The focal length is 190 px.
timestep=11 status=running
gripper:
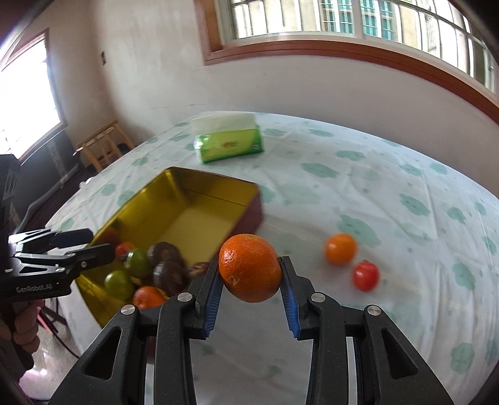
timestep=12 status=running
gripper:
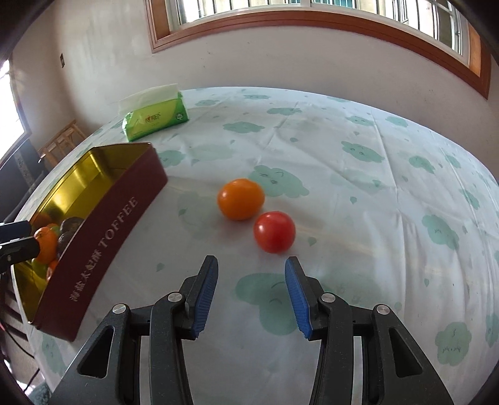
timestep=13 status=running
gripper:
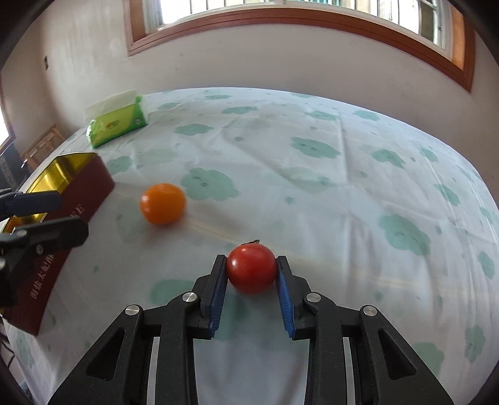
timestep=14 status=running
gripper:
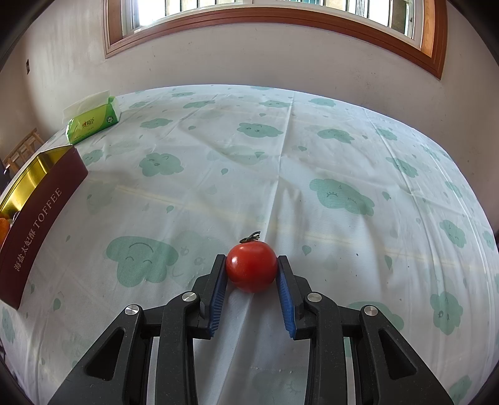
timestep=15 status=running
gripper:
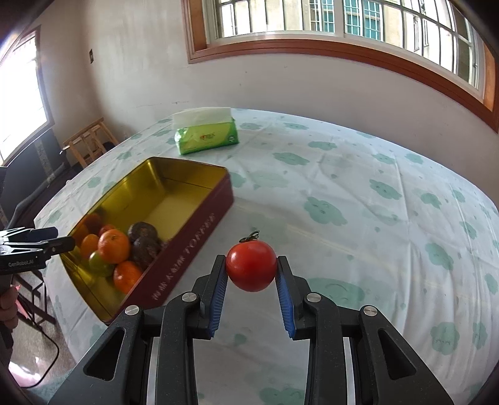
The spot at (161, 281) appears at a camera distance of 16.6 centimetres.
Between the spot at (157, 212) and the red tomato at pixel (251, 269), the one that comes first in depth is the red tomato at pixel (251, 269).
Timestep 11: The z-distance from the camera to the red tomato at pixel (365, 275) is 15.7 centimetres.
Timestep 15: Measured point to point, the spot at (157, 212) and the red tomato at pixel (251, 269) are 22.5 centimetres apart.
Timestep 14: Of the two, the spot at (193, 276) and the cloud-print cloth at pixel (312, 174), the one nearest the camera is the spot at (193, 276).
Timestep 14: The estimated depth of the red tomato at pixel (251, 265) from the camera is 10.1 centimetres.
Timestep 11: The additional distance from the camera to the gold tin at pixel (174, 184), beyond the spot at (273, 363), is 18.3 centimetres.
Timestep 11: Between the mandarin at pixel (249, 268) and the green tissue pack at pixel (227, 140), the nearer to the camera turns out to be the mandarin.
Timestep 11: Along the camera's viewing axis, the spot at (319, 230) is 23.3 centimetres out.
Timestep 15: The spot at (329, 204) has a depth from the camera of 25.9 centimetres.
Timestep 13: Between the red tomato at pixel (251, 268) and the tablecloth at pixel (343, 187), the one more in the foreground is the red tomato.
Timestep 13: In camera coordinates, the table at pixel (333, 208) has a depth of 16.2 centimetres.
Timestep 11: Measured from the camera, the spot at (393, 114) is 48.7 centimetres away.
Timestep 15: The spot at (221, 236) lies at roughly 23.5 centimetres from the camera.
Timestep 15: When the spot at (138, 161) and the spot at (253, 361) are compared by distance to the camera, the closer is the spot at (253, 361).
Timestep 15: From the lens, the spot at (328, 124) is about 48.4 centimetres away.
